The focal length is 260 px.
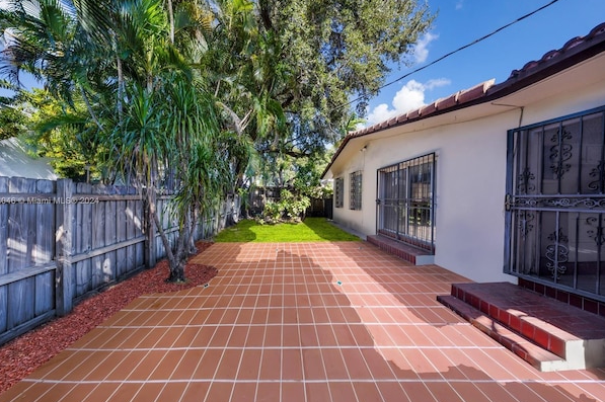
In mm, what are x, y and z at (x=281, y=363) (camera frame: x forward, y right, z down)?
(2419, -200, 1491)

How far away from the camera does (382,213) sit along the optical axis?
828 centimetres

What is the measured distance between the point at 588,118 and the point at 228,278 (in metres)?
5.46

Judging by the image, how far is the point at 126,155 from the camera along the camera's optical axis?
11.4 feet

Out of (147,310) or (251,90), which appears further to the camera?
(251,90)

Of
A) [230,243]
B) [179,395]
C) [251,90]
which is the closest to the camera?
[179,395]

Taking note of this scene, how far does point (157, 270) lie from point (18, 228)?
2.62 meters

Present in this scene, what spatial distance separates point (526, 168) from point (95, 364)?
5.57m

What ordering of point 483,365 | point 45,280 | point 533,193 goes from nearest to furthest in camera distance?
1. point 483,365
2. point 45,280
3. point 533,193

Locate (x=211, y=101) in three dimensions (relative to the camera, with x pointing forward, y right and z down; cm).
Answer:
(424, -149, -161)

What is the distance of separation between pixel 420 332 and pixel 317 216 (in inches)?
561

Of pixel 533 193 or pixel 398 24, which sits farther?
pixel 398 24

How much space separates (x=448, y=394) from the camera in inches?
82.1

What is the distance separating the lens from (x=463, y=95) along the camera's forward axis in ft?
12.6

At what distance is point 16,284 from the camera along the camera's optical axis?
267cm

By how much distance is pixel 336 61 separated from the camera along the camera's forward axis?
10.1 metres

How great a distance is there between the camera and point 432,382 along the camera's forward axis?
2216mm

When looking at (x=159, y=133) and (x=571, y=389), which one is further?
(x=159, y=133)

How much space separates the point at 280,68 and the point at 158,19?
12.9 ft

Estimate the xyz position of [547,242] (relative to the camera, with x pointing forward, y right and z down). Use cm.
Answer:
(359, 322, 55)

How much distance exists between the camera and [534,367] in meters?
2.42

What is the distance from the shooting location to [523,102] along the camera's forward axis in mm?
3648

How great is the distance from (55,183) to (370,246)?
6.85 meters
